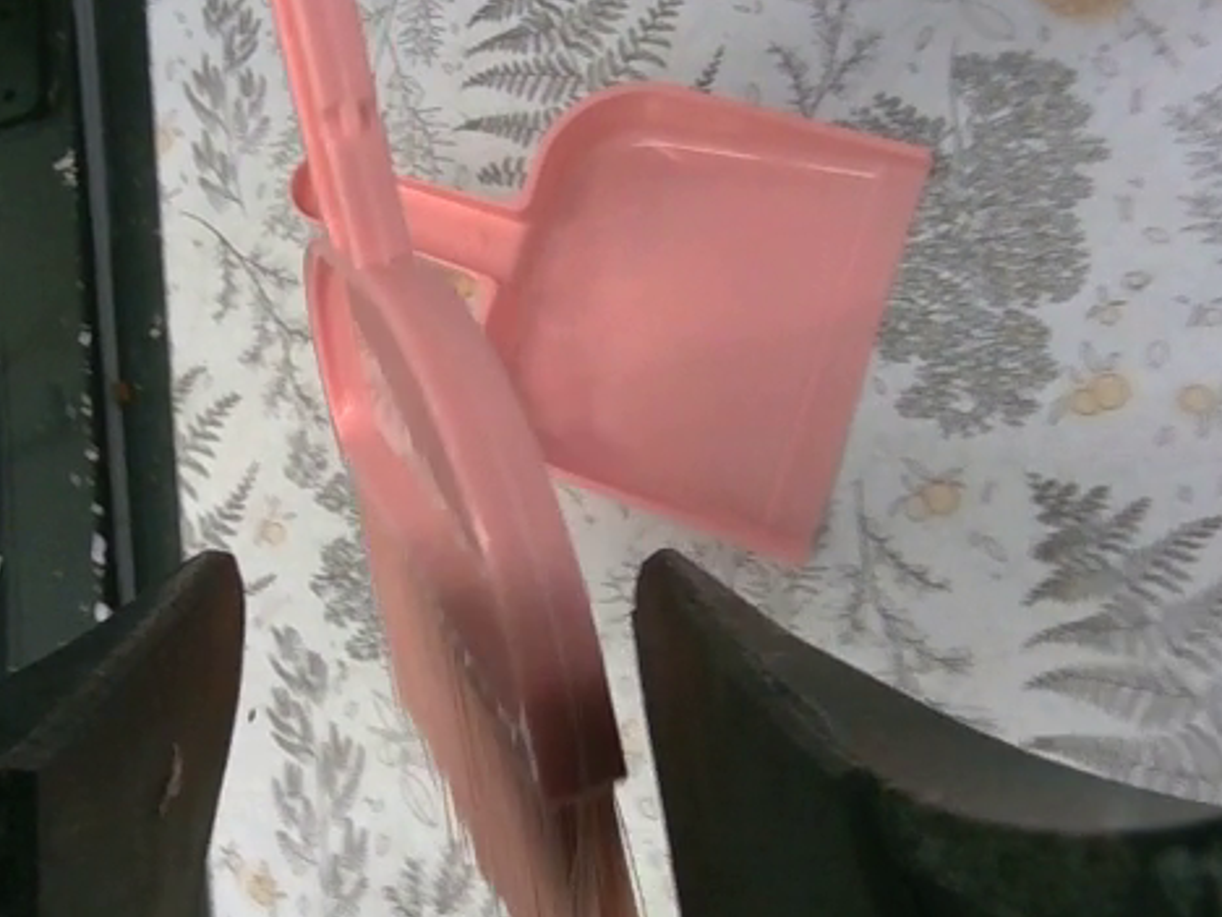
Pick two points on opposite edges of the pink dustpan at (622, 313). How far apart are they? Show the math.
Actual size ~ 14.0 cm
Edge pixels: (573, 478), (690, 91)
Apparent size = sqrt((690 - 573)**2 + (478 - 91)**2) = 404 px
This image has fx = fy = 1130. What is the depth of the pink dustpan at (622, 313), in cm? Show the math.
Depth = focal length * actual size / apparent size = 1130 * 14.0 / 404 = 39.2 cm
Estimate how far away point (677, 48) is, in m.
0.41
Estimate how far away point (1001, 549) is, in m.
0.35
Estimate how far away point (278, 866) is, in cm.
40.4
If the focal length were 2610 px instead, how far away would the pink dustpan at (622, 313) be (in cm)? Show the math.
Depth = focal length * actual size / apparent size = 2610 * 14.0 / 404 = 90.4 cm
